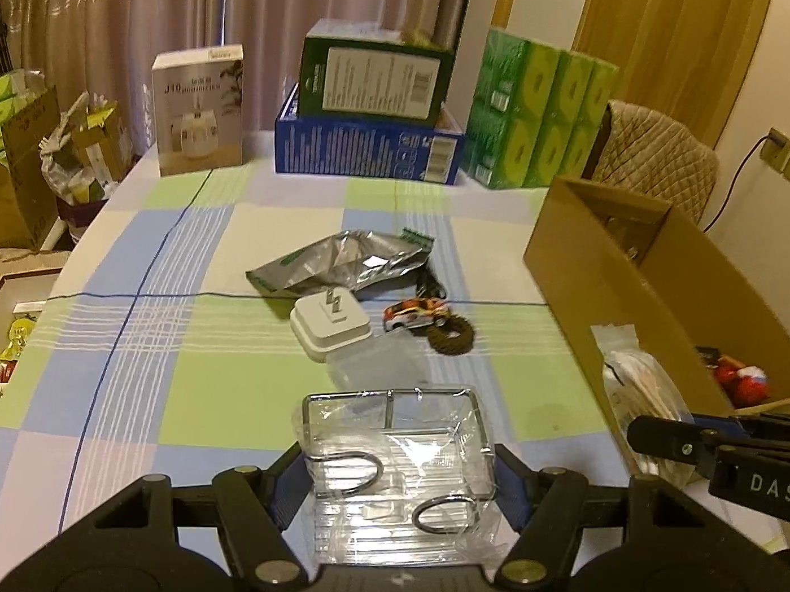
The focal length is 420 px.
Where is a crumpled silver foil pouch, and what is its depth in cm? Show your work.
Location: (345, 263)
Endpoints: (252, 269), (430, 254)
Apparent size = √((430 - 252)² + (269 - 254)²) = 179 px
Real size ≈ 18.9 cm
Depth = focal length · real size / apparent size = 420 · 18.9 / 179 = 44.3 cm
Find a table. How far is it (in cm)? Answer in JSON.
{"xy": [199, 387], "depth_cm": 32.8}
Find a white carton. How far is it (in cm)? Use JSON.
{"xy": [199, 113], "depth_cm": 48.5}
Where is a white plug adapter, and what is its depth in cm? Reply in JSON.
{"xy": [331, 325], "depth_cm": 36.5}
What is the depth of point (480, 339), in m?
0.421
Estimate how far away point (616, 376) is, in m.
0.194
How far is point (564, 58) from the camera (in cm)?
50.5
